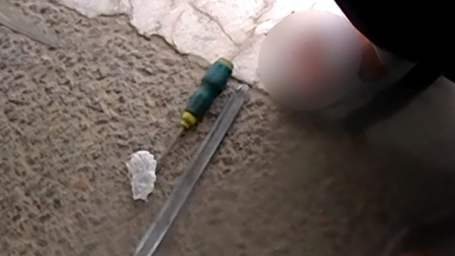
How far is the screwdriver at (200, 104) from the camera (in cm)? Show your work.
Edge pixels: (228, 59), (158, 163)
True span across the line of sight ~ 16.0 cm
Apparent span = sqrt((228 - 158)**2 + (163 - 59)**2) = 125 px
Focal length ~ 450 px
Depth = focal length * true span / apparent span = 450 * 16.0 / 125 = 57.6 cm
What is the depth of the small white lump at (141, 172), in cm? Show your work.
Edge pixels: (135, 152), (146, 200)
True span across the line of sight ~ 6.1 cm
Apparent span = sqrt((146 - 135)**2 + (200 - 152)**2) = 49 px
Depth = focal length * true span / apparent span = 450 * 6.1 / 49 = 56.0 cm
